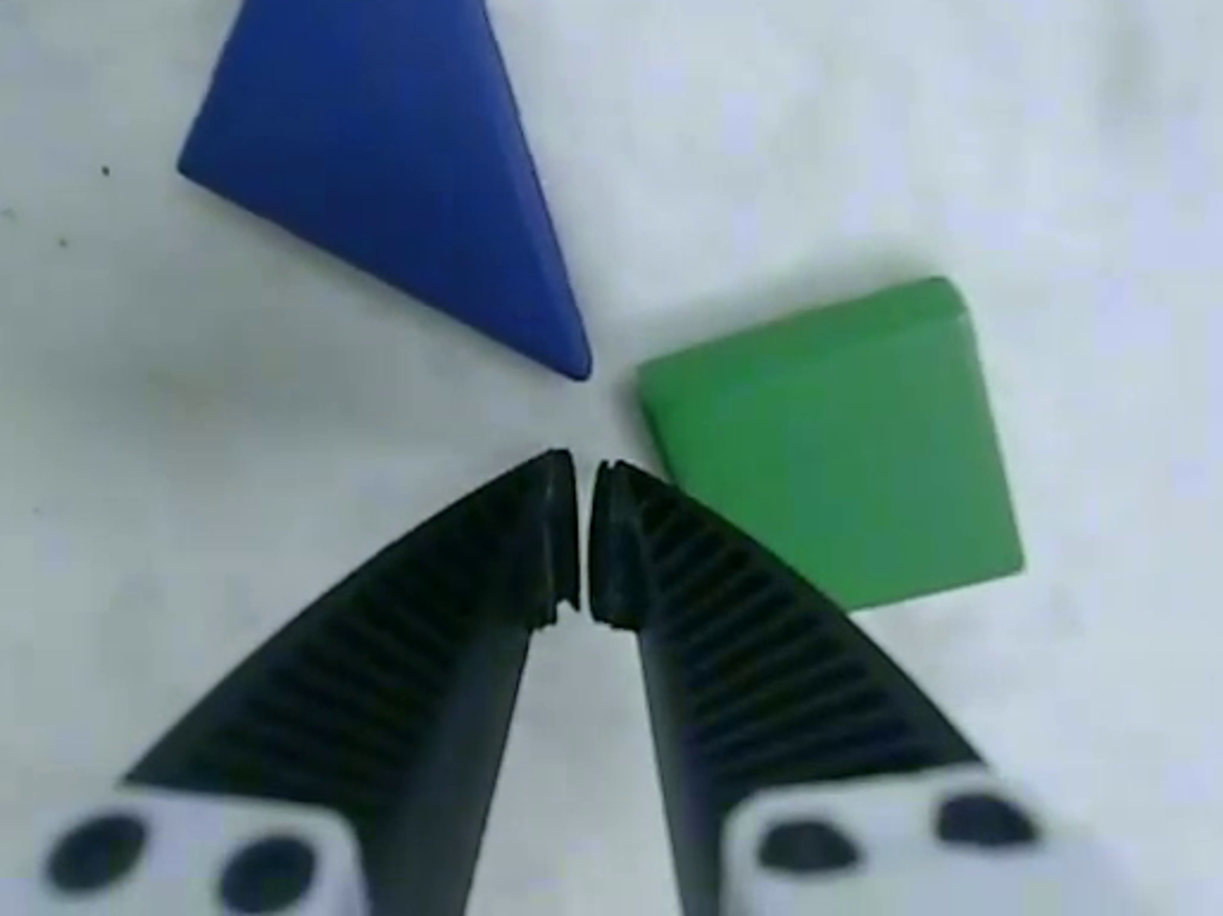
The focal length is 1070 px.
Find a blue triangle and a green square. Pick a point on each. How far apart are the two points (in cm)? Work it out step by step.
Blue triangle: pixel (379, 108), depth ≈ 10.4 cm
Green square: pixel (841, 443), depth ≈ 11.5 cm
Offset across the image ≈ 5.8 cm
Depth offset = 11.5 - 10.4 = 1.1 cm
Straight-line distance = √(offset across the image² + depth offset²) = √(5.8² + 1.1²) = 5.9 cm
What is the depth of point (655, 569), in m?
0.107
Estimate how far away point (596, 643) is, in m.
0.137
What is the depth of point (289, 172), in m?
0.107
